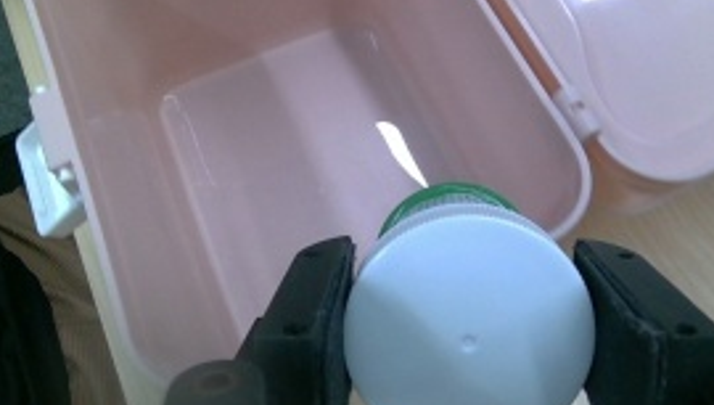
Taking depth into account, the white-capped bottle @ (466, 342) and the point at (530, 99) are 15 centimetres apart.
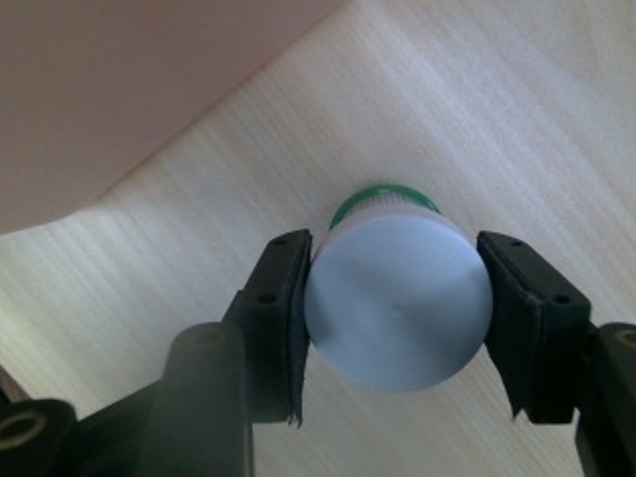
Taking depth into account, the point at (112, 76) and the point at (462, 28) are 10 centimetres apart.
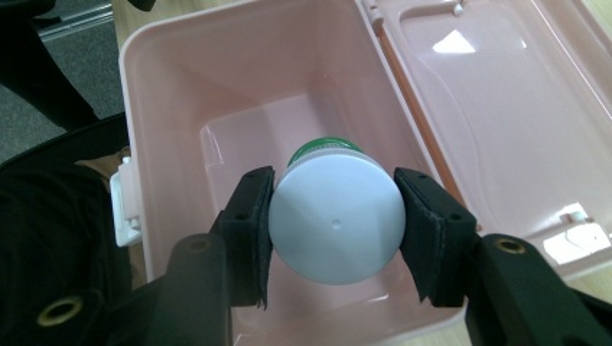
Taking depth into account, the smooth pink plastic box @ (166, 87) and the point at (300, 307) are 21 centimetres apart.
